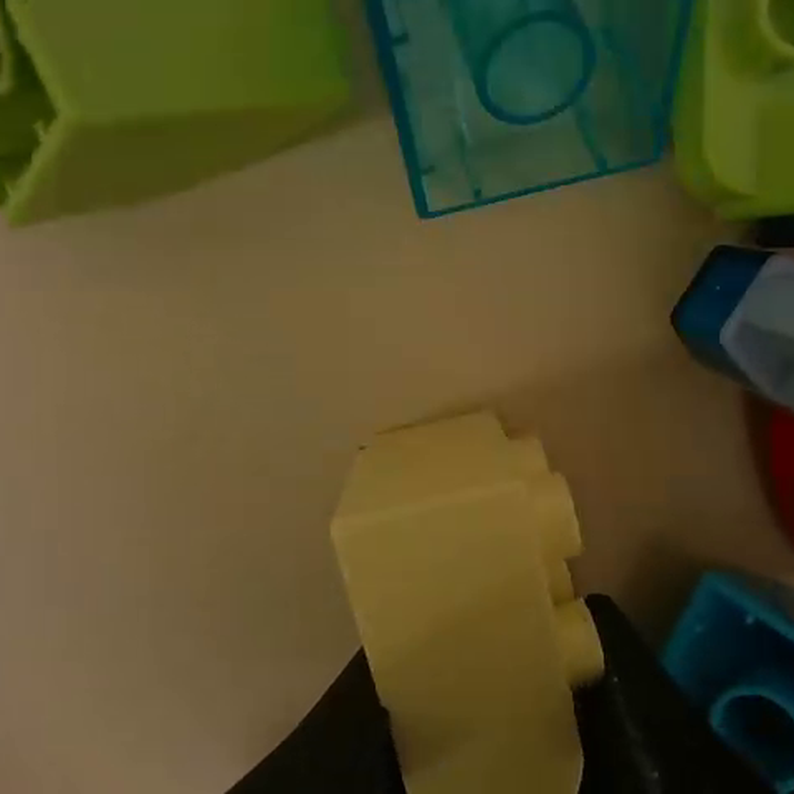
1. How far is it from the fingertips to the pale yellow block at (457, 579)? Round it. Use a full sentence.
The pale yellow block at (457, 579) is located 0.04m from the end effector's fingertips.
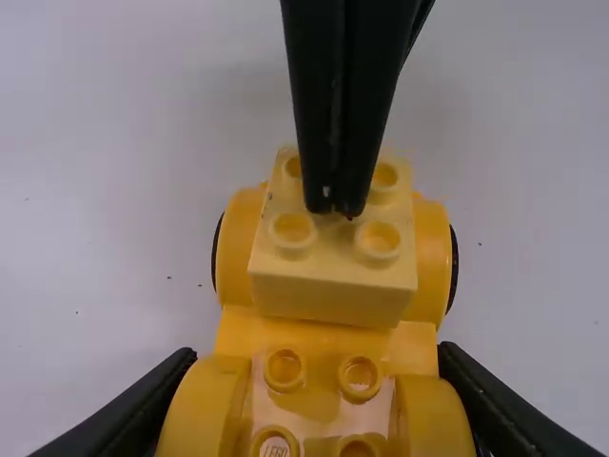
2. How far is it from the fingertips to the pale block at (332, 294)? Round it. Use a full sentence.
The pale block at (332, 294) is located 0.03m from the end effector's fingertips.
